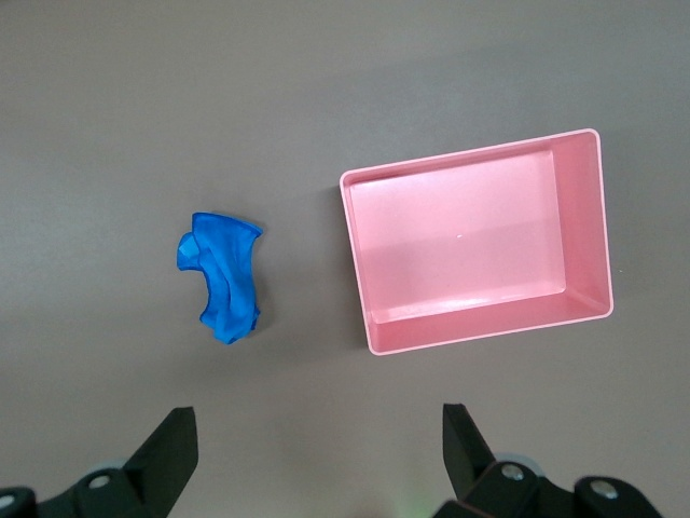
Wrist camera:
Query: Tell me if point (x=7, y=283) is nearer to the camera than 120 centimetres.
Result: yes
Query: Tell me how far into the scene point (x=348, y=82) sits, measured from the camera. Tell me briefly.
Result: Roughly 58.0 centimetres from the viewpoint.
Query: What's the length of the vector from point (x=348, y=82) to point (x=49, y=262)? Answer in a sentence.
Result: It's about 52.4 centimetres.
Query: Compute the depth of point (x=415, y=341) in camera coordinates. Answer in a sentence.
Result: I'd estimate 55.8 centimetres.
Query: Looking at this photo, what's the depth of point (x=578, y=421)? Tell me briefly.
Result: Approximately 66.0 centimetres.
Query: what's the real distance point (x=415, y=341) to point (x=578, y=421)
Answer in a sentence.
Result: The distance is about 33.1 centimetres.
